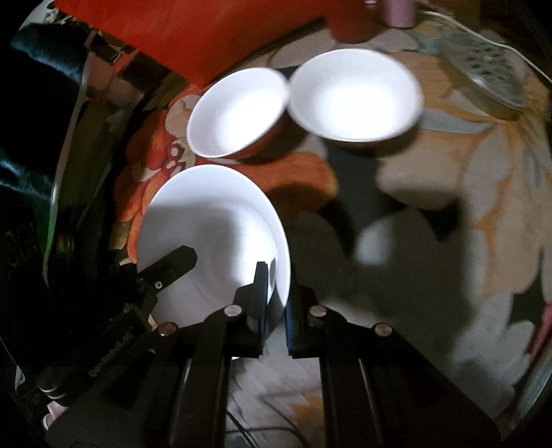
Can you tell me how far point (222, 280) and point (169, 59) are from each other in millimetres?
291

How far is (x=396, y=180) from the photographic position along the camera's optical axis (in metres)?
0.16

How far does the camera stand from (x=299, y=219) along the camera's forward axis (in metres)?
0.19

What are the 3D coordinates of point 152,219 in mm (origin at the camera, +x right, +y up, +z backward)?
(-83, 0, -131)

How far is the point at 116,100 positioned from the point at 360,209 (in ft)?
1.70

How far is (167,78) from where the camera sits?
345mm

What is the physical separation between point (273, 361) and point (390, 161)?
8.52 inches

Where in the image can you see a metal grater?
[490, 71]

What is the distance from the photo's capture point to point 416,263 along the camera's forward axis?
0.464ft

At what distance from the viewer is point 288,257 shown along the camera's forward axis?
89 millimetres

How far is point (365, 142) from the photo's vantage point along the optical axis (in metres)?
0.13

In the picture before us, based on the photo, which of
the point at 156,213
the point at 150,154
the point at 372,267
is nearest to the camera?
the point at 156,213

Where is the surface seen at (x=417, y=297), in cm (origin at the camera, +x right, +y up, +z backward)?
(12.0, -6.4, -13.6)

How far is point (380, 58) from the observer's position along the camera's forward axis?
0.13 metres

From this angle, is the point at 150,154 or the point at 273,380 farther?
the point at 150,154

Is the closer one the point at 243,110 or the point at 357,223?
the point at 357,223

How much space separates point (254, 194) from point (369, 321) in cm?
14.0

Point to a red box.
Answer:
(192,30)

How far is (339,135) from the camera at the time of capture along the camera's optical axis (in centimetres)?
17.0
